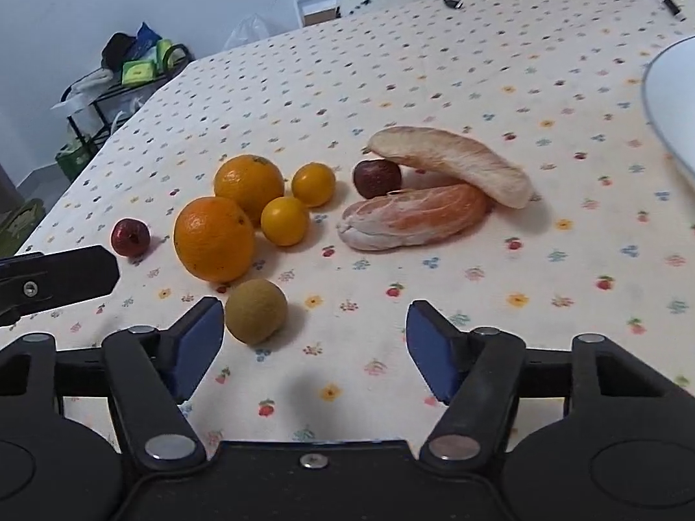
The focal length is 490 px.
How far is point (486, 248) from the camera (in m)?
0.203
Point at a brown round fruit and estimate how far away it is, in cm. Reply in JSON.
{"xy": [256, 311], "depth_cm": 19.4}
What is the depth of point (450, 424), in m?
0.063
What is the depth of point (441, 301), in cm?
18.9
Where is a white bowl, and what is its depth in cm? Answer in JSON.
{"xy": [654, 102], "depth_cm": 18.3}
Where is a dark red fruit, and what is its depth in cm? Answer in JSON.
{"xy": [376, 178], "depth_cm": 24.6}
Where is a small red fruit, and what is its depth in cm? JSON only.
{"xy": [130, 236], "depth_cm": 27.8}
